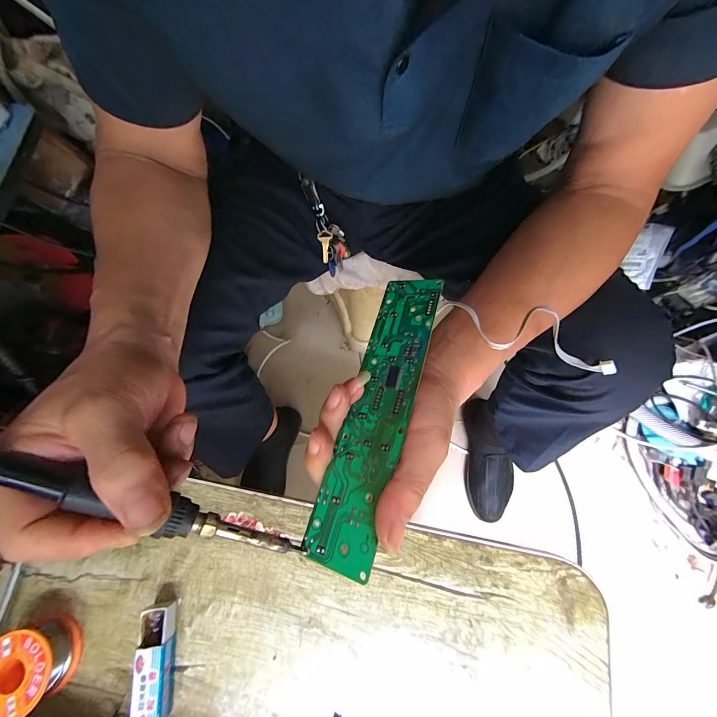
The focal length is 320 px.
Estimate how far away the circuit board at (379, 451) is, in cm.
22.1
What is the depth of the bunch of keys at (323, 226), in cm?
47.9
